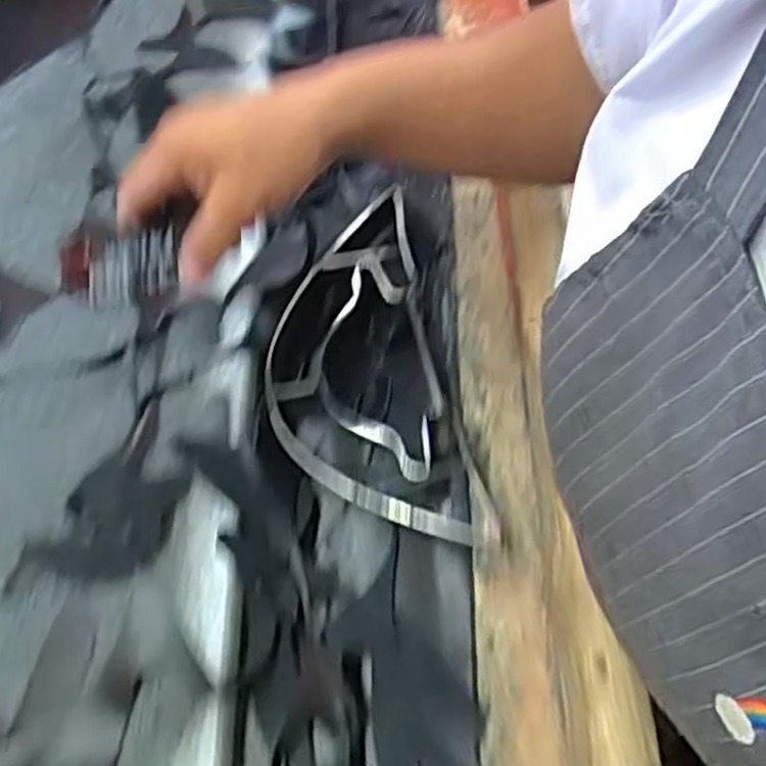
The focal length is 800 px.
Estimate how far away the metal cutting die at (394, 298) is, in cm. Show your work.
Edge pixels: (393, 184), (500, 541)
Actual size ≈ 25.1 cm
Apparent size = √((500 - 393)² + (541 - 184)²) = 373 px
Distance = focal length · actual size / apparent size = 800 · 25.1 / 373 = 53.8 cm
